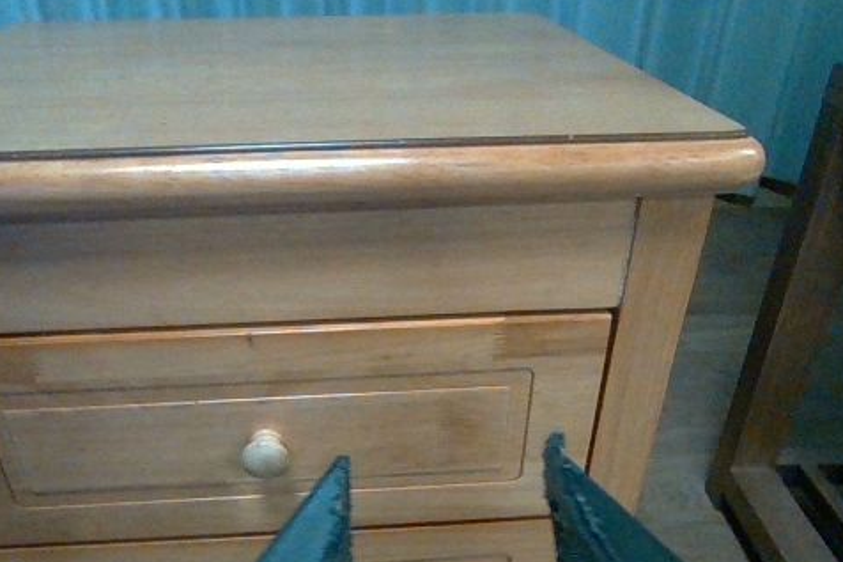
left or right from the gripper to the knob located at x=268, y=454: Left.
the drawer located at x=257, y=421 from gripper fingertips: 0.293 m.
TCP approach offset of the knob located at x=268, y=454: 0.213 m.
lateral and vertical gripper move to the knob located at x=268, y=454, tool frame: Left: 0.068 m; down: 0.184 m.
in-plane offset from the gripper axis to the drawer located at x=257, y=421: Left: 0.075 m; down: 0.171 m.
